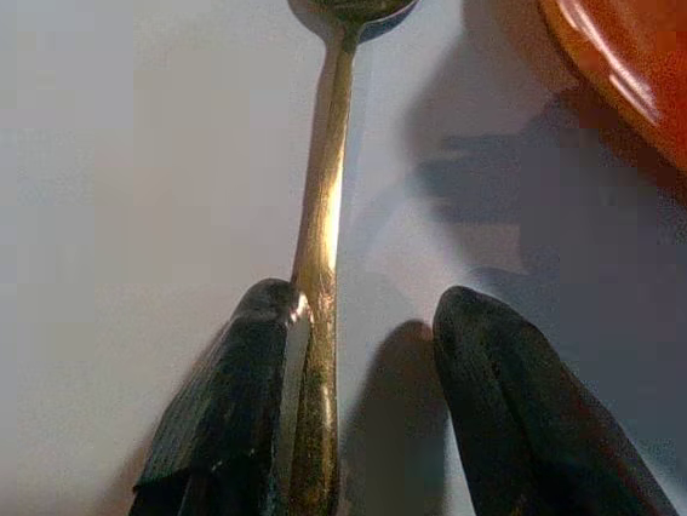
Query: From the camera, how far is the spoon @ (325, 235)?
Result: 11.1 cm
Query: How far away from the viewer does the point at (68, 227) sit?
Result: 11.6 cm
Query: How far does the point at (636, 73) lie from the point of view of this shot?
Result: 11.6 cm
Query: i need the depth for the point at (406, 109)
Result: 12.6 cm
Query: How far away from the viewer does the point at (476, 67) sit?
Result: 13.0 cm
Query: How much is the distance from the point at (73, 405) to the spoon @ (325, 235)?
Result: 6.5 cm
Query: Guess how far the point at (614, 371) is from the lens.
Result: 10.4 cm
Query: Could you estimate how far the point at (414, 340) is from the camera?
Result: 10.6 cm
